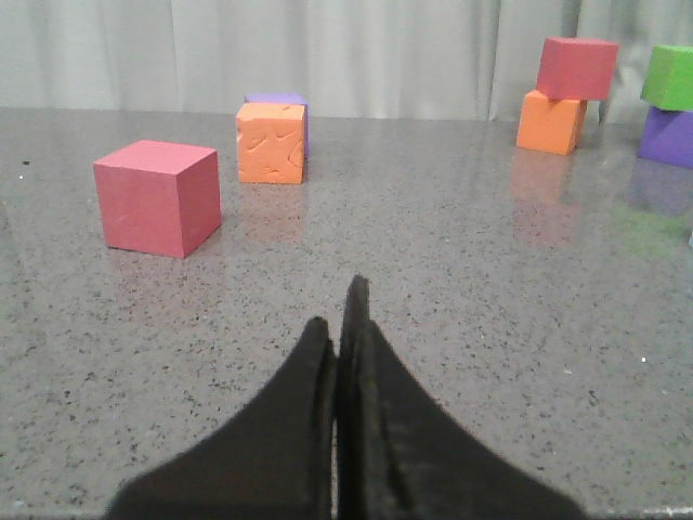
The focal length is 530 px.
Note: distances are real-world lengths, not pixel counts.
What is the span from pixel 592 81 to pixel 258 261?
1.440ft

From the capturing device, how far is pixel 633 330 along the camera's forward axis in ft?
0.988

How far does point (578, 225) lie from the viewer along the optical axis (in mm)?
435

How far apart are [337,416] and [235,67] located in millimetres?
700

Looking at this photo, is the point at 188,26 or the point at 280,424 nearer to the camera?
the point at 280,424

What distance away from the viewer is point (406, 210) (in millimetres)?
453

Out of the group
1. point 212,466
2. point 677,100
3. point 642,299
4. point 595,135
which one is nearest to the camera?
point 212,466

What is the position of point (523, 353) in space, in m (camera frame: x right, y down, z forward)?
(0.092, 0.061, 0.279)

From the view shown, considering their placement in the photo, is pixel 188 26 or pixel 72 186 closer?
pixel 72 186

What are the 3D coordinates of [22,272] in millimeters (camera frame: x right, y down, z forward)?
(-206, 23, 339)

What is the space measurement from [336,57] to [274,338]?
21.43 inches

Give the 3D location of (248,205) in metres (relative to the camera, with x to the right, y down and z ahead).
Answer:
(-0.085, -0.026, 0.454)

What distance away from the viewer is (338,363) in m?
0.121

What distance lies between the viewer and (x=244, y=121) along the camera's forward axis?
18.77 inches

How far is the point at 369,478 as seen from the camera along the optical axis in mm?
69

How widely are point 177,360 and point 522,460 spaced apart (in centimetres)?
16.6

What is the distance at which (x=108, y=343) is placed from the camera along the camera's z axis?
276mm

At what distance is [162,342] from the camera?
27.8 centimetres

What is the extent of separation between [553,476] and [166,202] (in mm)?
267

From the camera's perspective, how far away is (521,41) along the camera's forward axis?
28.51 inches

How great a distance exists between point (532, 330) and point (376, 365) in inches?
9.00

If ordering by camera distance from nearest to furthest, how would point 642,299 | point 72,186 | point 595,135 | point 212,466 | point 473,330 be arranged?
point 212,466 → point 473,330 → point 642,299 → point 72,186 → point 595,135

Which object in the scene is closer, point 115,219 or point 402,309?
point 402,309
